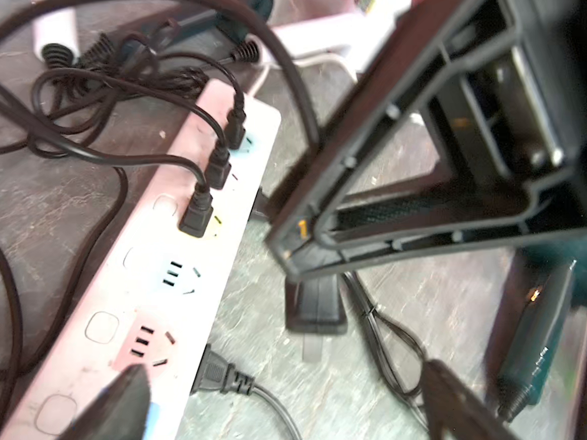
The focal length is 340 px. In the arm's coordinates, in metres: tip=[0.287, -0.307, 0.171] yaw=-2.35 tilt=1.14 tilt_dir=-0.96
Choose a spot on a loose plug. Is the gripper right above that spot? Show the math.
Loose plug: pixel (217, 376)
Where the gripper would land: (190, 422)
Offset right in the image ~ 0.010 m
Offset up in the image ~ 0.021 m
Image right, in the arm's axes = (cos(yaw), sin(yaw)) = (cos(-2.35), sin(-2.35)) = (-0.703, -0.711)
Image up, in the arm's axes = (-sin(yaw), cos(yaw)) = (0.711, -0.703)
Move = offset right * image right + offset up * image up = 0.010 * (-0.703, -0.711) + 0.021 * (0.711, -0.703) = (0.008, -0.022) m
Goal = tip + move = (0.287, -0.307) + (0.008, -0.022) = (0.295, -0.329) m
Distance to move = sqrt(0.008**2 + (-0.022)**2) = 0.023 m
Lined up (within 0.02 m)? 0.023 >= 0.02, so no
